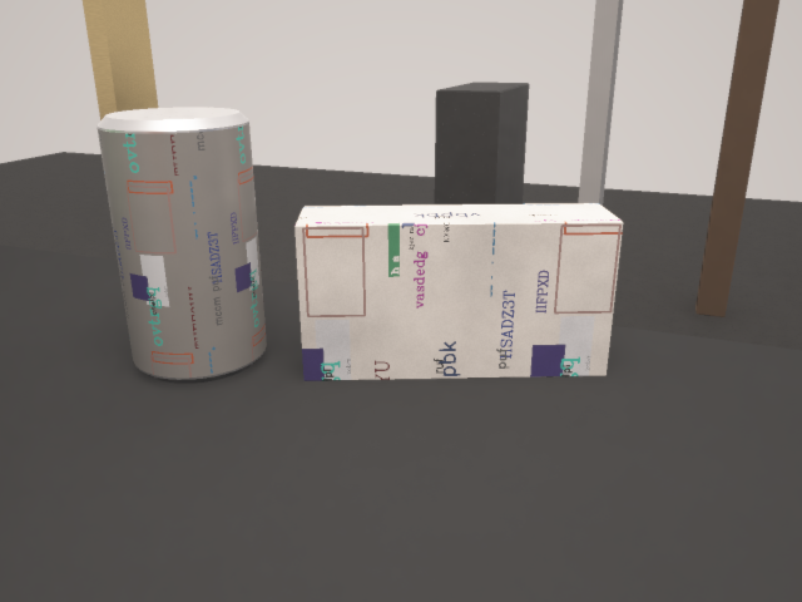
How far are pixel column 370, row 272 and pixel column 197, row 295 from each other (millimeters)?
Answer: 79 mm
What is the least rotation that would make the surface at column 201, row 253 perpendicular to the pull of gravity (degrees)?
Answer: 90°
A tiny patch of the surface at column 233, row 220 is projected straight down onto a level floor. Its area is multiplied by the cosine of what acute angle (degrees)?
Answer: 90°
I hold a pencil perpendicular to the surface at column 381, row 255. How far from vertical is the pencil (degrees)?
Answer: 90°
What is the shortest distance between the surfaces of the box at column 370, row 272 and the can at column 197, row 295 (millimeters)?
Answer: 22 mm
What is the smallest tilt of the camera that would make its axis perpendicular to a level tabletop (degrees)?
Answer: 69°
